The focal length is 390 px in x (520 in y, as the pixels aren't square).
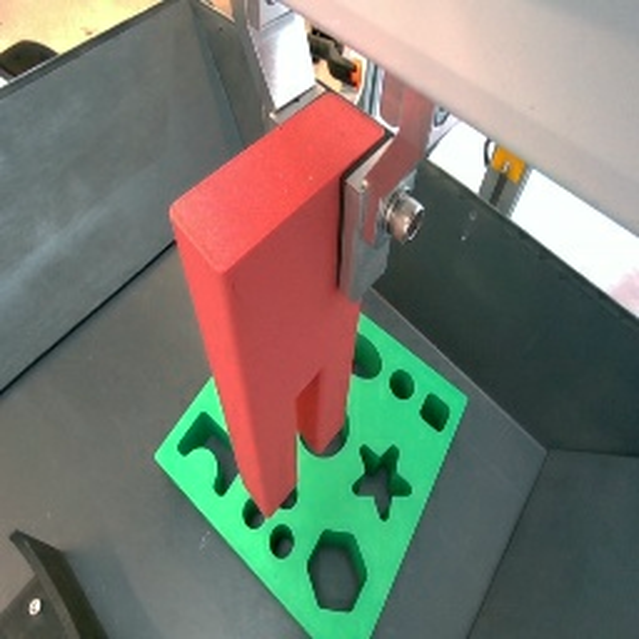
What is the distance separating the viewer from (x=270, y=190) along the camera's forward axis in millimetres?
110

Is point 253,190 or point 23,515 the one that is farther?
point 23,515

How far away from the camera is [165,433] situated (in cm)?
43.8

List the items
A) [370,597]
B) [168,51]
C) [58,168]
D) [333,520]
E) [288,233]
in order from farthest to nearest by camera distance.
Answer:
[168,51], [58,168], [333,520], [370,597], [288,233]

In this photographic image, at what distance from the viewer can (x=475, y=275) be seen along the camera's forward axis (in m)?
0.429

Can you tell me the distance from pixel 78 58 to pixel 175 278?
235 mm

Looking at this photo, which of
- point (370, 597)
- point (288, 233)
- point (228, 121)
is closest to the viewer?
point (288, 233)

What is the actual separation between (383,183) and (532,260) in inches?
13.23

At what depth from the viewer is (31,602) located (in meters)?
0.357

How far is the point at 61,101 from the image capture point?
0.475 metres

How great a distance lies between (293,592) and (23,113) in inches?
19.66

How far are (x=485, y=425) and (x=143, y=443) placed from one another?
392 millimetres

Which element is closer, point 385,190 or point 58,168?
point 385,190

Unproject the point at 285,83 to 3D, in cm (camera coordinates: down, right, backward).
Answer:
(-5.9, -0.9, -12.8)

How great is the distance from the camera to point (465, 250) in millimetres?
427

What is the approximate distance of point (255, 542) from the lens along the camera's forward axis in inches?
13.66

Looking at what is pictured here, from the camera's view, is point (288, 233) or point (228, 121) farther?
point (228, 121)

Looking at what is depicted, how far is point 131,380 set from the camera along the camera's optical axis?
46.3cm

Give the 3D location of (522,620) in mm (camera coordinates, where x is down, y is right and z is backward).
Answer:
(201, 187, -342)

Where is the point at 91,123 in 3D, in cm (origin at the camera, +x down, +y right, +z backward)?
(-18.7, -28.2, -49.2)

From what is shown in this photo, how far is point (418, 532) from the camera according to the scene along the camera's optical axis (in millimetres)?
402

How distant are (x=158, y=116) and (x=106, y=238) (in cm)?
14.7

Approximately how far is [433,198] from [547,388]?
19.8 cm
